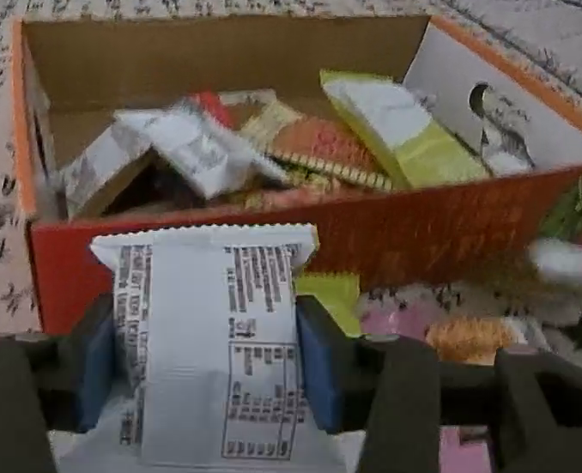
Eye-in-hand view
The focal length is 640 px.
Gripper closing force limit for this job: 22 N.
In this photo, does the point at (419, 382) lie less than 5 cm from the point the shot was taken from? No.
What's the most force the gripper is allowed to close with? The closing force limit is 22 N.
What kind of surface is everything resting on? A pale surface with dark markings
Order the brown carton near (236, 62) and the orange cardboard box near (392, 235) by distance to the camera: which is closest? The orange cardboard box.
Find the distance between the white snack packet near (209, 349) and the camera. 12.6 cm.
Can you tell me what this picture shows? A gripper is holding a white packet with printed text on its back, in front of an open red cardboard box with more packets inside.
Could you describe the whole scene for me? An open cardboard box with a red front and orange edges holds a jumble of packets, including a green and white one. In front of it, a gripper with dark arms and bluish pads holds a white printed packet. A few more colourful items lie outside the box, on a pale surface with dark markings.
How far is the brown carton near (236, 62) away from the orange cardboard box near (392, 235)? 22.1 cm.
